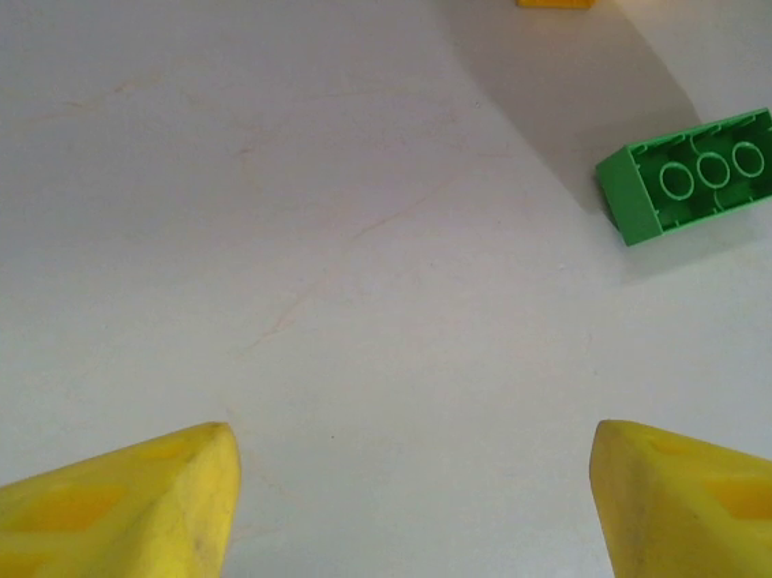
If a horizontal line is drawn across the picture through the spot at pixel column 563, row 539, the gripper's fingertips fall above it.
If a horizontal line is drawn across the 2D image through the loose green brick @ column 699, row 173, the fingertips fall below it.
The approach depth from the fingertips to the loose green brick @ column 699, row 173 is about 10.3 cm.
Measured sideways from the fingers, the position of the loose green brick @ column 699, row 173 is 9.6 cm to the right.
